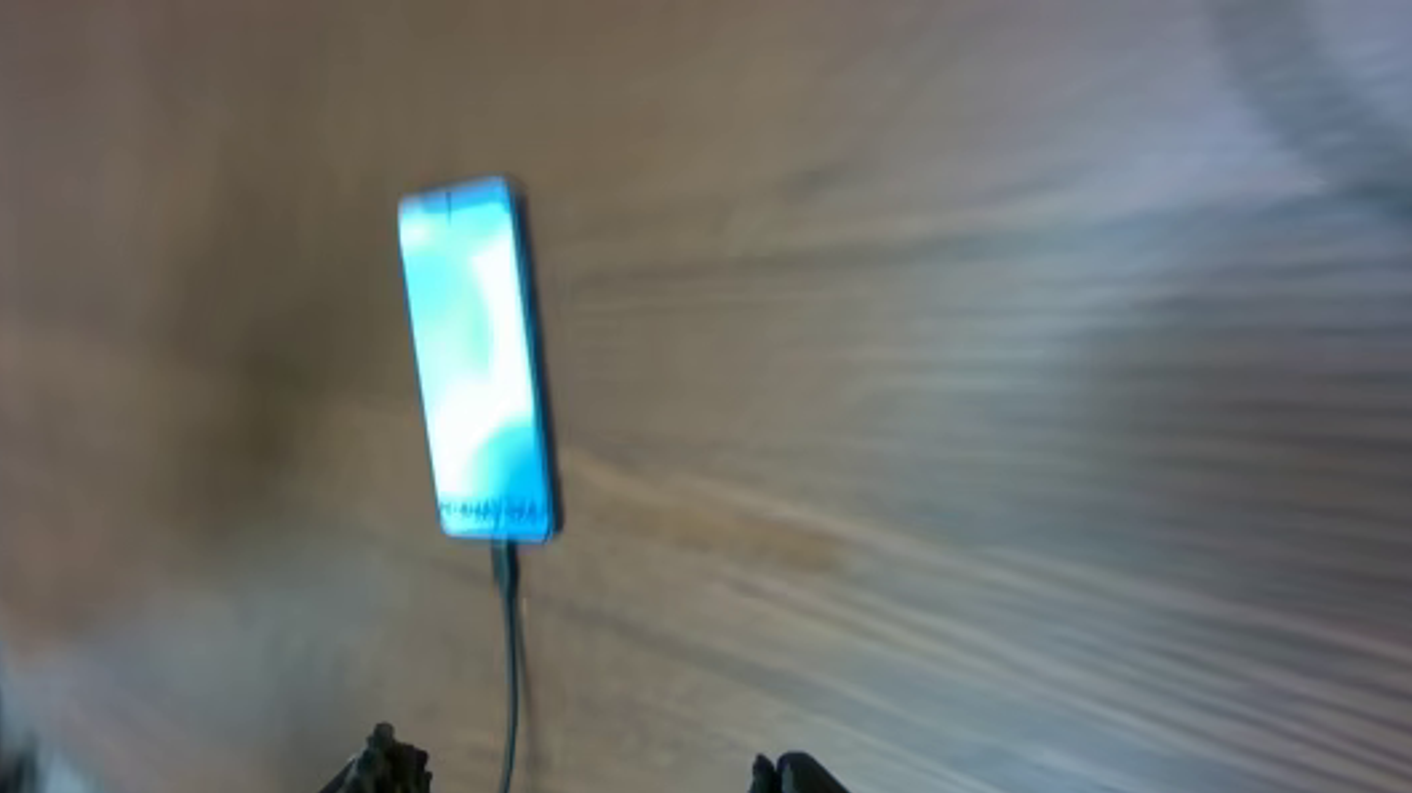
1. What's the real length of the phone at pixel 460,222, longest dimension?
16.2 cm
